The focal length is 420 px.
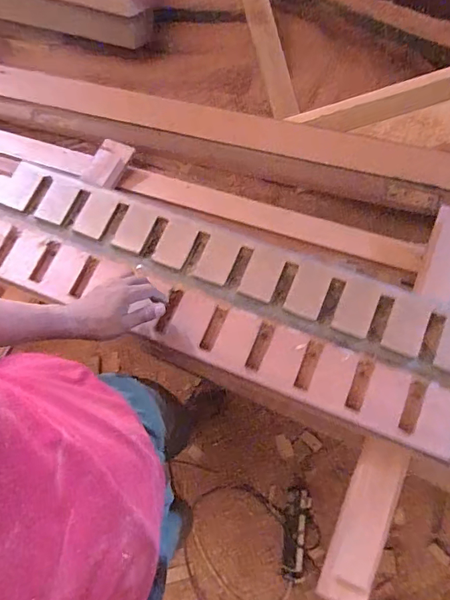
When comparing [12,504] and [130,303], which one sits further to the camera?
[130,303]

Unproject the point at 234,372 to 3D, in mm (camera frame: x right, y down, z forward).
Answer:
(15, 117, 677)

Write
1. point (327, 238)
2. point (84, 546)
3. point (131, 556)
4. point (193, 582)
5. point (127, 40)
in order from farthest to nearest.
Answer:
point (193, 582), point (127, 40), point (327, 238), point (131, 556), point (84, 546)

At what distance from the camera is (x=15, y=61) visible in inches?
46.20

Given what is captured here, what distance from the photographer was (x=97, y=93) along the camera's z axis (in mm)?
1045

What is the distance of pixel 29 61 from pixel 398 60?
994 mm

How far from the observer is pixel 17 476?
0.242m

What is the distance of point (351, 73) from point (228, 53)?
0.364 m

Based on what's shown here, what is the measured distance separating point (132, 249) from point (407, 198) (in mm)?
584

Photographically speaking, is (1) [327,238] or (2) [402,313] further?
(1) [327,238]

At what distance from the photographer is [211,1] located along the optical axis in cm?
102.6

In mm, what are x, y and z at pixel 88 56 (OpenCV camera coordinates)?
(-353, -631, 1114)

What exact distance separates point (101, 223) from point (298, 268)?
375 millimetres

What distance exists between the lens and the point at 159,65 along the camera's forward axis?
1.113 metres

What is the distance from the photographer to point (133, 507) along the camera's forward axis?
36.0 centimetres

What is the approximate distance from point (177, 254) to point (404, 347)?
41.6 cm

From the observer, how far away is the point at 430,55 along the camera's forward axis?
1.087m

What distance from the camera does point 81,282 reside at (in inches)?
29.69

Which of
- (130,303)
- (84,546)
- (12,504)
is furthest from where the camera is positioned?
(130,303)

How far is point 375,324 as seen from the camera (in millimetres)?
685

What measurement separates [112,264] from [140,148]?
1.168 ft

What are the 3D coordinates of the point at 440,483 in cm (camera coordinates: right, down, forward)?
(35.3, 30.2, 68.0)

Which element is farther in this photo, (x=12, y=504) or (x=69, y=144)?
(x=69, y=144)
